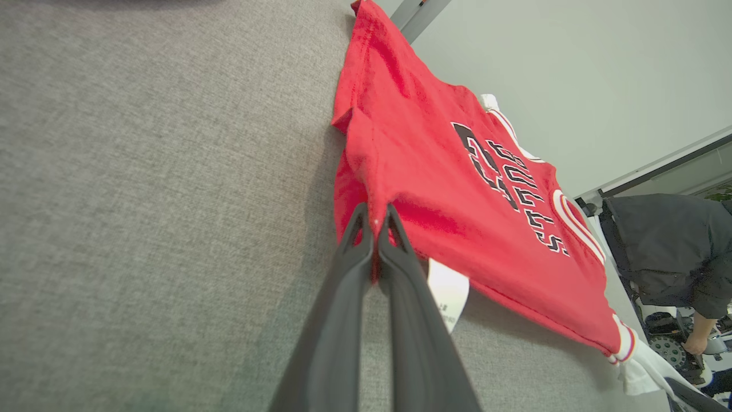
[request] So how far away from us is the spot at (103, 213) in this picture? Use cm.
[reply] 9.2 centimeters or so.
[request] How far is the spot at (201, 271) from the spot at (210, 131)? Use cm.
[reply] ~6.4 centimeters
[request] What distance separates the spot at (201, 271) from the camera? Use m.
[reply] It's roughly 0.102 meters from the lens.
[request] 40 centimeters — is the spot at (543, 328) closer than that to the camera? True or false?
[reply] True
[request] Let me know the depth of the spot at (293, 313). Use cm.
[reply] The depth is 11.6 centimeters.
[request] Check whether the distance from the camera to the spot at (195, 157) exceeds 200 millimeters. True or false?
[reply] False
